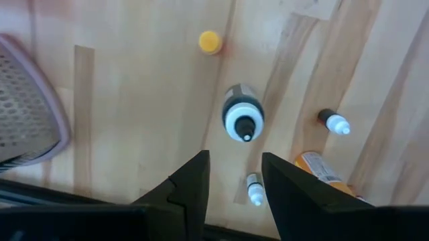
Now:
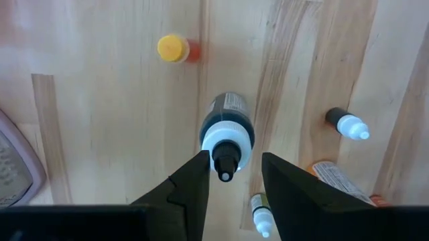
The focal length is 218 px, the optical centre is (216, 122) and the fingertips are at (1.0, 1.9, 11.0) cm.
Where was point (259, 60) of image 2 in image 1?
[271, 61]
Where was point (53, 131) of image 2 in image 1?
[85, 98]
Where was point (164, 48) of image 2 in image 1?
[205, 41]
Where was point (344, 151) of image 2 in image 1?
[329, 146]
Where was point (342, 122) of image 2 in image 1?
[331, 120]
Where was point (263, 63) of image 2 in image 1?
[274, 64]
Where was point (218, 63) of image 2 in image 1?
[239, 58]
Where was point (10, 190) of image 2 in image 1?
[36, 144]
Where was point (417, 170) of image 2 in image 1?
[384, 169]
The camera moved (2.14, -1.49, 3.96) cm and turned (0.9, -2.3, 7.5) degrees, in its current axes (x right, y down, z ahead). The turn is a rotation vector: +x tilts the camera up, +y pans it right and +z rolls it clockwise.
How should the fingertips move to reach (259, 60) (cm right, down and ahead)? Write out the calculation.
Same point in image 1: (271, 61)
Lens distortion: small
Corrected for the turn = (271, 61) rotated by (-0.9, 2.3, -7.5) degrees = (272, 57)
Parallax in x = 272 - 259 = 13 px
Pixels from centre = 272 - 216 = 56 px
Depth = (focal length * move right - pixels from centre * move ahead) / parallax = (218 * 2.14 - 56 * 3.96) / 13 = (466.52 - 221.76) / 13 = 244.76 / 13 = 18.8 cm
Right of the camera = (x - centre x) * depth / focal length = (259 - 216) * 18.8 / 218 = 3.7 cm
Down from the camera = (y - centre y) * depth / focal length = (60 - 122) * 18.8 / 218 = -5.3 cm
From the fingertips = (right, down, depth) - fingertips = (3.7, -5.3, 18.8) - (1.0, 1.9, 11.0) = (2.7, -7.2, 7.8) cm
Would closing now pinch that exact spot? no
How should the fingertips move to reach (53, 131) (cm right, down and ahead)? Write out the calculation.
Same point in image 1: (85, 98)
Lens distortion: small
Corrected for the turn = (85, 98) rotated by (-0.9, 2.3, -7.5) degrees = (95, 118)
Parallax in x = 95 - 53 = 42 px
Pixels from centre = 95 - 216 = -121 px
Depth = (focal length * move right - pixels from centre * move ahead) / parallax = (218 * 2.14 - (-121) * 3.96) / 42 = (466.52 - (-479.16)) / 42 = 945.68 / 42 = 22.5 cm
Right of the camera ~ -17.1 cm
Down from the camera ~ 0.9 cm
From the fingertips = (right, down, depth) - fingertips = (-17.1, 0.9, 22.5) - (1.0, 1.9, 11.0) = (-18.1, -1.0, 11.5) cm
Would closing now pinch that exact spot? no
